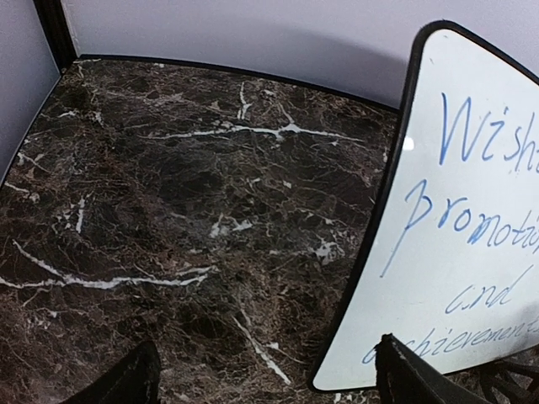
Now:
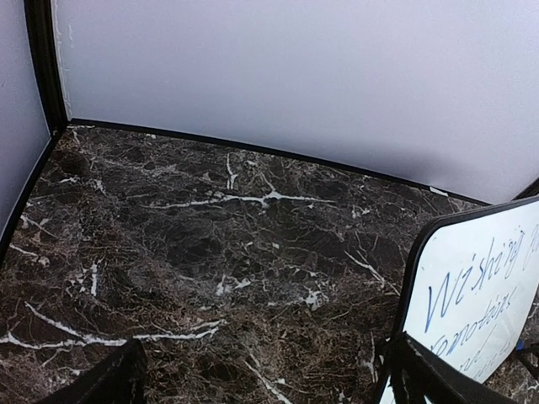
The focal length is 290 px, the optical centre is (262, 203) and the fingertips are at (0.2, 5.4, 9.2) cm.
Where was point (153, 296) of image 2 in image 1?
[139, 235]
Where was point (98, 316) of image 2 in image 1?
[80, 255]
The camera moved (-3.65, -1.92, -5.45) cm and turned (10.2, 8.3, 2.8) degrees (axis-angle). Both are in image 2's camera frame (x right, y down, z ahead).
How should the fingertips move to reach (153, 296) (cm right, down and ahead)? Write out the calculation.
In image 1: (139, 235)
Lens distortion: noticeable, but triangulation still works here
Corrected for the turn = (139, 235) rotated by (-10.2, -8.3, -2.8) degrees = (83, 302)
Disparity in x = 83 - 153 = -70 px
Pixels from centre = 83 - 262 = -179 px
Depth = (focal length · move right - pixels from centre · move ahead) / disparity = (290 · (-3.65) - (-179) · (-5.45)) / (-70) = (-1058.5 - 975.55) / (-70) = -2034.05 / (-70) = 29.1 cm
Right of the camera ≈ -11.9 cm
Down from the camera ≈ 10.2 cm
Offset = (right, down, depth) - fingertips = (-11.9, 10.2, 29.1) - (0.2, 5.4, 9.2) = (-12.1, 4.8, 19.9) cm
If I closed now, would that point be between the fingertips? no
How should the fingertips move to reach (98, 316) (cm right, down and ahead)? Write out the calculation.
In image 1: (80, 255)
Lens distortion: noticeable, but triangulation still works here
Corrected for the turn = (80, 255) rotated by (-10.2, -8.3, -2.8) degrees = (7, 332)
Disparity in x = 7 - 98 = -91 px
Pixels from centre = 7 - 262 = -255 px
Depth = (focal length · move right - pixels from centre · move ahead) / disparity = (290 · (-3.65) - (-255) · (-5.45)) / (-91) = (-1058.5 - 1389.75) / (-91) = -2448.25 / (-91) = 26.9 cm
Right of the camera ≈ -18.1 cm
Down from the camera ≈ 12.6 cm
Offset = (right, down, depth) - fingertips = (-18.1, 12.6, 26.9) - (0.2, 5.4, 9.2) = (-18.3, 7.2, 17.7) cm
If I closed now, would that point be between the fingertips? no
